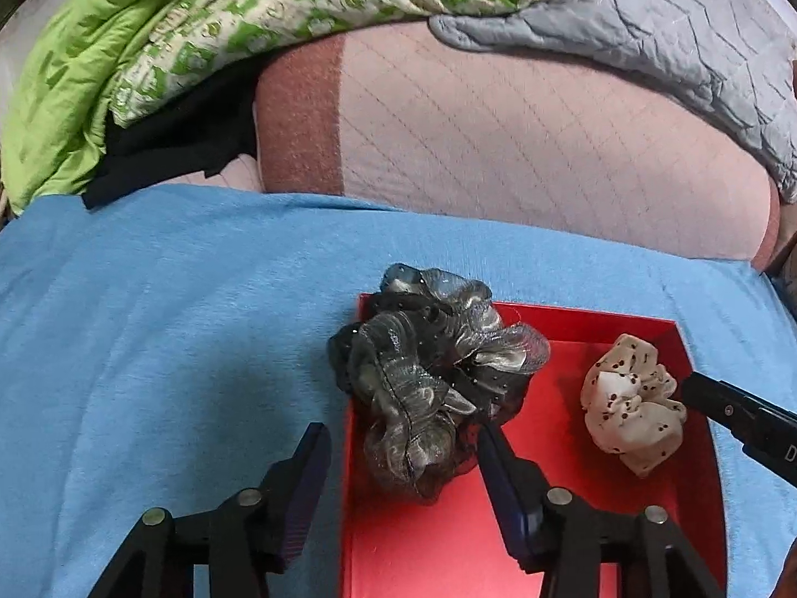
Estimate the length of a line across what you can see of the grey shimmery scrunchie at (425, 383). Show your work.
Real span ≈ 8.8 cm
Edge pixels: (363, 444), (491, 295)
Span in the image = sqrt((491 - 363)^2 + (444 - 295)^2) = 196 px
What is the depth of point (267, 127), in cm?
26.8
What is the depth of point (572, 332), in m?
0.21
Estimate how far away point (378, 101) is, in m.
0.24
